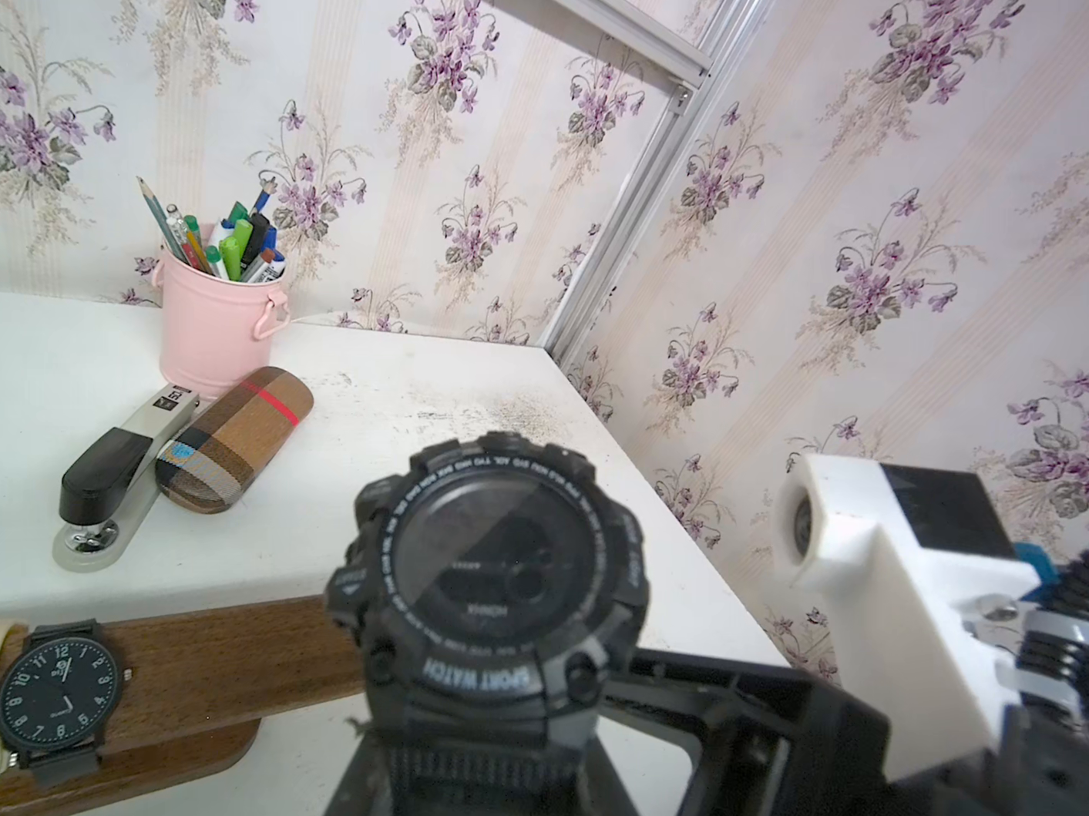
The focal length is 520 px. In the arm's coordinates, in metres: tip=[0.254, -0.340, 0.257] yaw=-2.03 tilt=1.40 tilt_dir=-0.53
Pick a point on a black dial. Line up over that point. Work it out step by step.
Black dial: pixel (58, 695)
Going straight down, the gripper lands at: (481, 735)
Gap right in the image: about -0.115 m
Gap up in the image: about 0.060 m
Image right, in the arm's axes = (cos(yaw), sin(yaw)) = (cos(-2.03), sin(-2.03)) = (-0.443, -0.896)
Image up, in the arm's axes = (-sin(yaw), cos(yaw)) = (0.896, -0.443)
Move = gap right * image right + gap up * image up = -0.115 * (-0.443, -0.896) + 0.060 * (0.896, -0.443) = (0.105, 0.076) m
New position = tip + move = (0.254, -0.340) + (0.105, 0.076) = (0.359, -0.264) m
Length of the move = sqrt(0.105^2 + 0.076^2) = 0.130 m
Already lined up (within 0.02 m)? 0.130 >= 0.02, so no
